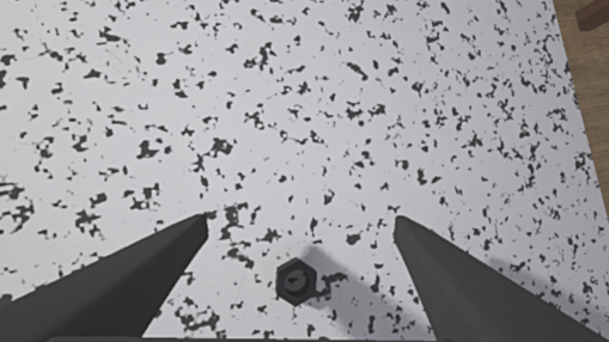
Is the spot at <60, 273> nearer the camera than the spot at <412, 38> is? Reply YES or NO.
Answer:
YES.
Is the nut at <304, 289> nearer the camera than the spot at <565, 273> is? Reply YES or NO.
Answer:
YES.
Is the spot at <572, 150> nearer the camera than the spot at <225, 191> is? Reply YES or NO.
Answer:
NO.
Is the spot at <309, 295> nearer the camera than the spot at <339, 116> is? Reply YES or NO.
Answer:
YES.
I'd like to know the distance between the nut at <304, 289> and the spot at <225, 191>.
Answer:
3.3 inches.
